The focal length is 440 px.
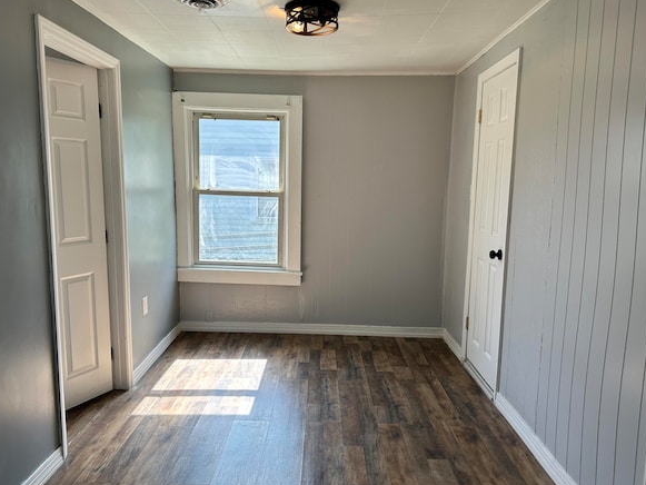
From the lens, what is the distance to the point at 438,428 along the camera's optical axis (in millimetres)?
2547

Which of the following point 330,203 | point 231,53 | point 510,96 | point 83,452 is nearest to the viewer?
point 83,452

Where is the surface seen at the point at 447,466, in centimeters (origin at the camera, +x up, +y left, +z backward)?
(-111, -61, -220)

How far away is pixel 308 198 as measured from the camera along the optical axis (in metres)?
3.88

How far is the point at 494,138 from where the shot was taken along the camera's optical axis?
294 centimetres

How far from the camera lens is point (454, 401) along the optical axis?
113 inches

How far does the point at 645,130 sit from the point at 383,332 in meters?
2.81

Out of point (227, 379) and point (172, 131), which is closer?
point (227, 379)

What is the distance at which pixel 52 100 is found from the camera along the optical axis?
2353 millimetres

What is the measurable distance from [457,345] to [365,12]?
8.36 ft

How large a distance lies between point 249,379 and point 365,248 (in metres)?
1.52

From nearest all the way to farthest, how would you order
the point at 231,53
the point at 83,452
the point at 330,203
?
1. the point at 83,452
2. the point at 231,53
3. the point at 330,203

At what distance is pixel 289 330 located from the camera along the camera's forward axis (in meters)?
4.08

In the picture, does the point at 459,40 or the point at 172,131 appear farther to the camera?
the point at 172,131

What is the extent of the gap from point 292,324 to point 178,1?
107 inches

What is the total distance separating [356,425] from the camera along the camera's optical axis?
256 cm

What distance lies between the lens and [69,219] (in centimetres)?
247

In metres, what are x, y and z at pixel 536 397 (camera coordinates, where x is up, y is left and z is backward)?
(-0.80, -1.10, -2.31)

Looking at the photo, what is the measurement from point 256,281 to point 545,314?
241 cm

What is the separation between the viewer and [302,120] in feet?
12.4

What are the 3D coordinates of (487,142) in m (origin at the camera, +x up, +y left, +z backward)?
(0.68, -1.12, -3.06)

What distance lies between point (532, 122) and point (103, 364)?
292 cm

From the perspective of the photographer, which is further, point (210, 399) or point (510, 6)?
point (210, 399)
